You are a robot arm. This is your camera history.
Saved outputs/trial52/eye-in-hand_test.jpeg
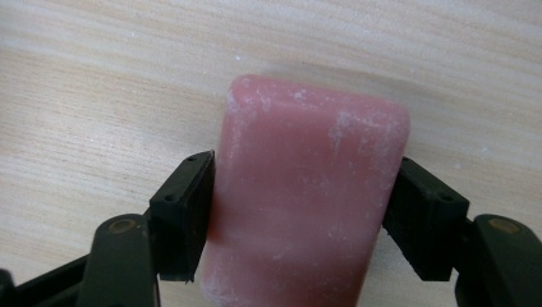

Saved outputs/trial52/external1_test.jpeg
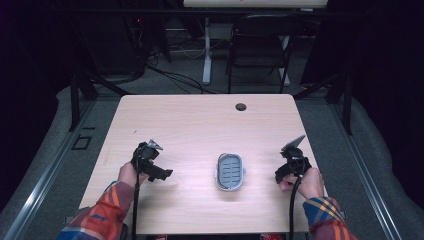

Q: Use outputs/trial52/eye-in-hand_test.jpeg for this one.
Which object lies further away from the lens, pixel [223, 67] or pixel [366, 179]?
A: pixel [223, 67]
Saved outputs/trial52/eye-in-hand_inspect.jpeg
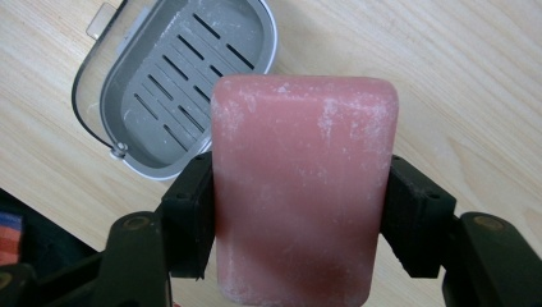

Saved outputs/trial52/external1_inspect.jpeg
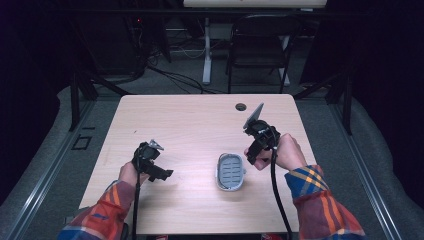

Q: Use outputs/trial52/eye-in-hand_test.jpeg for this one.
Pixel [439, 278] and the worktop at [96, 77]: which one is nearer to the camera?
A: pixel [439, 278]
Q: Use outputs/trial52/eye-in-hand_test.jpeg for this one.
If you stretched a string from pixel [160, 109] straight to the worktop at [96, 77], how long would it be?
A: 0.028 m
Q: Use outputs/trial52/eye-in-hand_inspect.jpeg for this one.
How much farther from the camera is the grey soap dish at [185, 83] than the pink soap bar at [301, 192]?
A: 0.104 m
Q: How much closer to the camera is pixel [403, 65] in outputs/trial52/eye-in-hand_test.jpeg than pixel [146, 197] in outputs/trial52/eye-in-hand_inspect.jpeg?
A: 0.137 m
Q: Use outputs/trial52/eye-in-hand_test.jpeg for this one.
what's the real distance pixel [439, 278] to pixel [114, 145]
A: 0.120 m
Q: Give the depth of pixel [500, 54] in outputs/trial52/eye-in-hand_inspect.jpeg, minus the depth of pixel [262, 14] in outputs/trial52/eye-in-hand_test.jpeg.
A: 0.097 m
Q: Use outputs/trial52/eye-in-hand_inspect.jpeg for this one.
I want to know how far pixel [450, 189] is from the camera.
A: 0.216 m
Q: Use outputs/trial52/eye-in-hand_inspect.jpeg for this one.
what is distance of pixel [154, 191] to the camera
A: 0.232 m
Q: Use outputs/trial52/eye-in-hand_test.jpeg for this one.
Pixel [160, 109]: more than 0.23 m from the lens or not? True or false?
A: false
